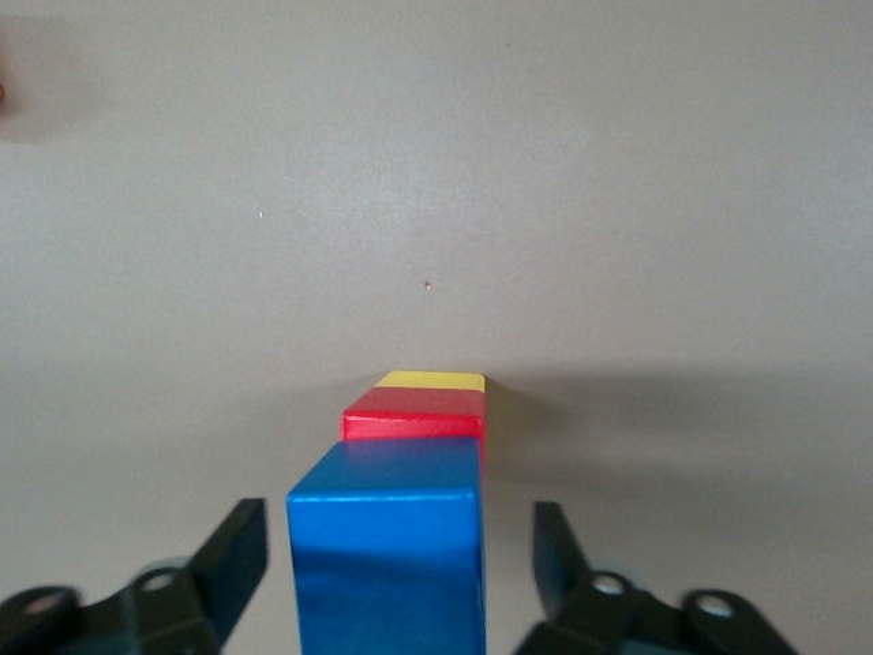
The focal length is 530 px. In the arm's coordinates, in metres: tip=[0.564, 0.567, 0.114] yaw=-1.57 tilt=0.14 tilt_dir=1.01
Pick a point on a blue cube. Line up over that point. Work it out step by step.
Blue cube: at (389, 546)
Spot straight below the gripper: (405, 521)
Offset right in the picture ≈ 0.002 m
Offset up in the picture ≈ 0.006 m (as if seen from straight overhead; perspective puts the point's pixel below the landing spot)
Picture right, in the arm's axes = (cos(yaw), sin(yaw)) = (cos(-1.57), sin(-1.57)) = (0.001, -1.000)
Picture up, in the arm's axes = (-sin(yaw), cos(yaw)) = (1.000, 0.001)
Move = offset right × picture right + offset up × picture up = 0.002 × (0.001, -1.000) + 0.006 × (1.000, 0.001) = (0.006, -0.002) m
Goal = tip + move = (0.564, 0.567) + (0.006, -0.002) = (0.570, 0.565) m
Distance to move = √(0.006² + (-0.002)²) = 0.006 m
Lined up before moving (within 0.02 m)? 0.006 < 0.02, so yes
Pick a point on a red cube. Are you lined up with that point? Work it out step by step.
Red cube: at (413, 410)
Spot straight below the gripper: (405, 521)
Offset right in the picture ≈ 0.000 m
Offset up in the picture ≈ 0.030 m
Picture right, in the arm's axes = (cos(yaw), sin(yaw)) = (cos(-1.57), sin(-1.57)) = (0.001, -1.000)
Picture up, in the arm's axes = (-sin(yaw), cos(yaw)) = (1.000, 0.001)
Move = offset right × picture right + offset up × picture up = 0.000 × (0.001, -1.000) + 0.030 × (1.000, 0.001) = (0.030, 0.000) m
Goal = tip + move = (0.564, 0.567) + (0.030, 0.000) = (0.594, 0.567) m
Distance to move = √(0.030² + 0.000²) = 0.030 m
Lined up (within 0.02 m)? 0.030 ≥ 0.02, so no
